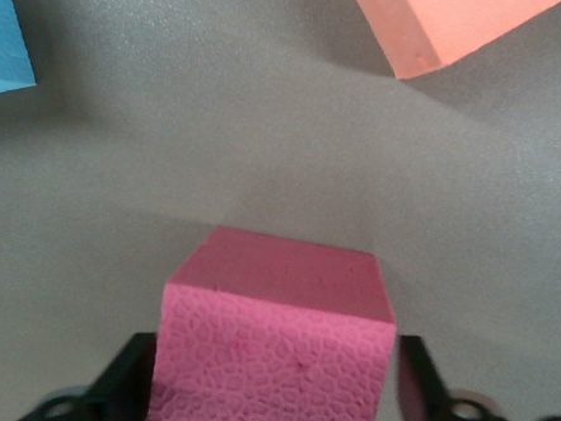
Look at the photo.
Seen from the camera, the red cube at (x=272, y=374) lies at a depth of 13 centimetres.
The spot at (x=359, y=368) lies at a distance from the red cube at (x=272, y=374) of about 2 centimetres.
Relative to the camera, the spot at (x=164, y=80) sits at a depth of 17 centimetres.
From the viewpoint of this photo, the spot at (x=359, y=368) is 13 centimetres away.
